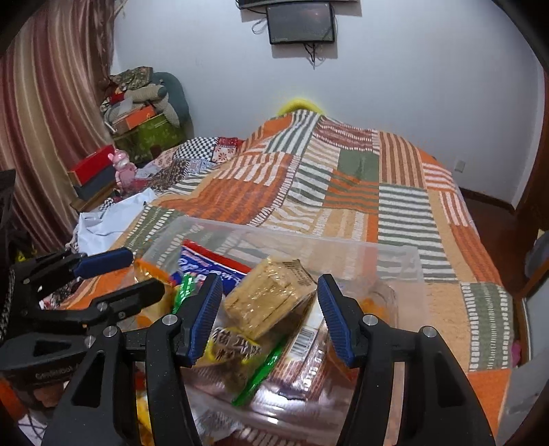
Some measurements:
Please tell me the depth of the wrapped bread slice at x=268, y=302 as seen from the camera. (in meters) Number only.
0.137
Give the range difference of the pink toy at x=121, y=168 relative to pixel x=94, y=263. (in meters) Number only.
0.699
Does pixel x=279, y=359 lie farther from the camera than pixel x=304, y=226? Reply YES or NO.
NO
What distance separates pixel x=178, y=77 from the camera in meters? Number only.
1.265
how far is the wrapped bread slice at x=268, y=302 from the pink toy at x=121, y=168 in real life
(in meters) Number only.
1.050
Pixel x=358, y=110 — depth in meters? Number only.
1.143
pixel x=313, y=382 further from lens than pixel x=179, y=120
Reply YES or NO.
NO
